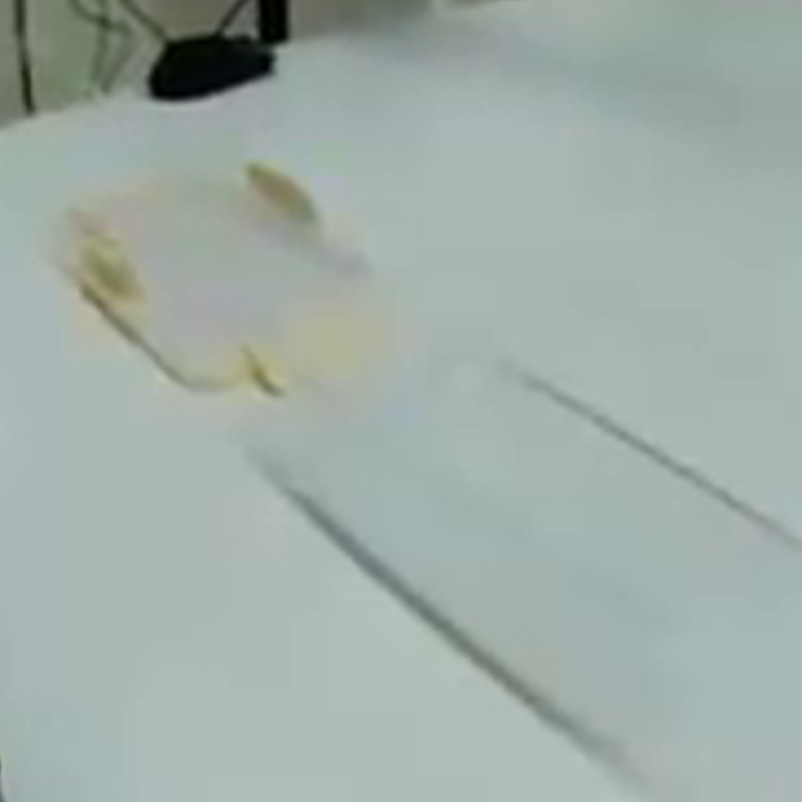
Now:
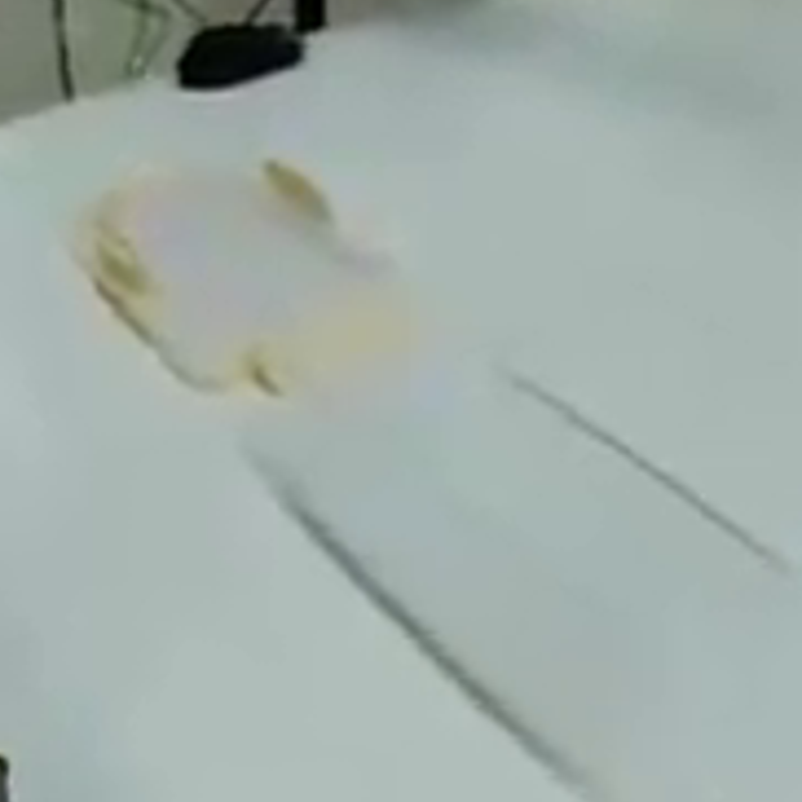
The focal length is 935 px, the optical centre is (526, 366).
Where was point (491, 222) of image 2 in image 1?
[475, 222]
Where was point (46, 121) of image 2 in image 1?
[20, 133]
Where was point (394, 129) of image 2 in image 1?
[370, 135]
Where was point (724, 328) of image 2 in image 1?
[714, 319]
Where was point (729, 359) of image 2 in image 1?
[721, 348]
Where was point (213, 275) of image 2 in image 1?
[201, 278]
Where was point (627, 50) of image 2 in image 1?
[595, 56]
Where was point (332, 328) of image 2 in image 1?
[325, 327]
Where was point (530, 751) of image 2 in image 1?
[561, 732]
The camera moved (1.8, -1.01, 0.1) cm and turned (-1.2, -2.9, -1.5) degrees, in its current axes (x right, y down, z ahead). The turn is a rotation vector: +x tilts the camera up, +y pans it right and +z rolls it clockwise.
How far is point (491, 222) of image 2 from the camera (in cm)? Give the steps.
Same point in image 1: (475, 222)
Lens distortion: small
With the camera's turn undone = (475, 222) rotated by (1.2, 2.9, 1.5) degrees = (526, 201)
Parallax in x = 526 − 491 = 35 px
Pixels from centre = 526 − 526 = 0 px
Depth = (focal length × move right − pixels from centre × move ahead) / parallax = (935 × 1.8 − 0 × 0.1) / 35 = (1683 − 0) / 35 = 1683 / 35 = 48.1 cm
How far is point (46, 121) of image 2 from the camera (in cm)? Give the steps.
Same point in image 1: (20, 133)
Lens distortion: too large to triangulate
Depth by eye ≈ 57.5 cm
